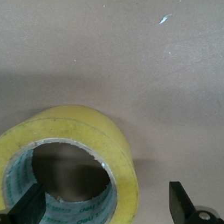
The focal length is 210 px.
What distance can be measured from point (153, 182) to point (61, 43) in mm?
140

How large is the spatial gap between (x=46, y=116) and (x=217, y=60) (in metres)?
0.139

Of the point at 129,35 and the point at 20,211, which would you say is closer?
the point at 20,211

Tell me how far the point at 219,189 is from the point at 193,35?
0.138 m

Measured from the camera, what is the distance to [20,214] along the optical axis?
0.117 metres

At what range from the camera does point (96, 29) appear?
0.162m

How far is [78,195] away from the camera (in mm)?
190

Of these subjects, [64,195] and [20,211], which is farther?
[64,195]

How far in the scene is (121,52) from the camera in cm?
16.5

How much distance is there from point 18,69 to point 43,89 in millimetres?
25

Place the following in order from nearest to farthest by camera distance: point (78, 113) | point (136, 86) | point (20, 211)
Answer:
1. point (20, 211)
2. point (78, 113)
3. point (136, 86)

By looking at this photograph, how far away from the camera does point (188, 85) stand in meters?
0.170

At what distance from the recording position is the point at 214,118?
175 mm

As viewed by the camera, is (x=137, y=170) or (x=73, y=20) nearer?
(x=73, y=20)

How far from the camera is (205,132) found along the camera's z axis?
7.00 inches

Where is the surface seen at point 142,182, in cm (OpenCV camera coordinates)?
(2.7, 6.3, 18.6)

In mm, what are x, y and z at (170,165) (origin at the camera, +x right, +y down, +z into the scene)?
(51, 47, 183)

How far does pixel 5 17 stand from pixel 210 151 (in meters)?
0.199

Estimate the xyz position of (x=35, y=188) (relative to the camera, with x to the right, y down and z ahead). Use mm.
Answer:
(-50, 50, 140)

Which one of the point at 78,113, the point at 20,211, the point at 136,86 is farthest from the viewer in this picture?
the point at 136,86

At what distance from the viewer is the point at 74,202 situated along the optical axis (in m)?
0.191

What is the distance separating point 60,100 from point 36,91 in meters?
0.021

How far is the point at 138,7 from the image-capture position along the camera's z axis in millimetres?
159
